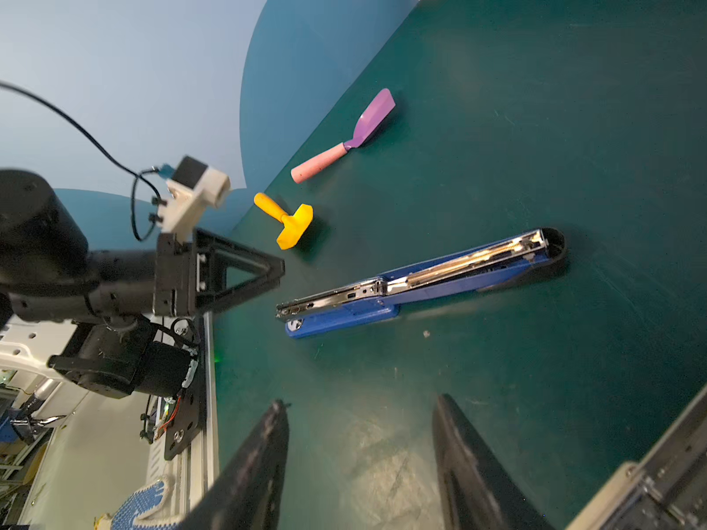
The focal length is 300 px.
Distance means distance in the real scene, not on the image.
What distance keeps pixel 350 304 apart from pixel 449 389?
108 mm

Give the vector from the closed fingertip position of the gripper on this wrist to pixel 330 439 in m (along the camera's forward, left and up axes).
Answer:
(0.166, 0.019, -0.094)

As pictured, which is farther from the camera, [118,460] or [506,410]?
[118,460]

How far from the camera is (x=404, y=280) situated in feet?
0.835

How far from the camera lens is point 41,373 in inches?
12.64

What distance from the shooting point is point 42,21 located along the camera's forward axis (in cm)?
42.0

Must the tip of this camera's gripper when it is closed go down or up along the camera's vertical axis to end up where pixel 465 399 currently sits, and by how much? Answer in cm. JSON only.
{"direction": "down", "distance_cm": 4.2}

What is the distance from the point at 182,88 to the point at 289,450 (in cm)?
58.0

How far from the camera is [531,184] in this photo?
0.806 feet

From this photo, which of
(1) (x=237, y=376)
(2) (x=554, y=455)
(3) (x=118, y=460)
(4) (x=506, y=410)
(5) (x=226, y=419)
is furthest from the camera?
(3) (x=118, y=460)

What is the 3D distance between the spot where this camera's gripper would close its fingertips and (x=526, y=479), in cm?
13.9

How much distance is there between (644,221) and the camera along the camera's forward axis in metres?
0.186

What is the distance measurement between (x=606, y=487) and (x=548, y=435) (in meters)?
0.029

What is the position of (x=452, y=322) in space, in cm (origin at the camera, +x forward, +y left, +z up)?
(23.9, -7.8, -4.1)

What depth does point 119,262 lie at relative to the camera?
0.242 metres

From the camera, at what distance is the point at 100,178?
54.5 centimetres

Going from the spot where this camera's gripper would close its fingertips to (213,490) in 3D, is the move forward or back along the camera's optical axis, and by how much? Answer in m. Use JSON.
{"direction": "back", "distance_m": 0.032}

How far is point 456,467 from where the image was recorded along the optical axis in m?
0.084

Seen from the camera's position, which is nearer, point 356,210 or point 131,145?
point 356,210

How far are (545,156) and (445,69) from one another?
23.7cm

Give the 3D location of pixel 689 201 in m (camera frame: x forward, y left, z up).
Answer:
(0.176, -0.203, 0.036)

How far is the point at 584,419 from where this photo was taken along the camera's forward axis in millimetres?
168

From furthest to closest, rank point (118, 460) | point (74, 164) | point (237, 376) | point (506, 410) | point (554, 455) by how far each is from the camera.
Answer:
1. point (74, 164)
2. point (118, 460)
3. point (237, 376)
4. point (506, 410)
5. point (554, 455)

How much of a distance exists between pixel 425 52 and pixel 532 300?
433 mm

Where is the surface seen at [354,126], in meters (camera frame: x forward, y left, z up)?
(0.501, -0.002, 0.226)

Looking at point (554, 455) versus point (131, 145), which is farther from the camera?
point (131, 145)

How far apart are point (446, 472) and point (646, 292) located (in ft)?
0.550
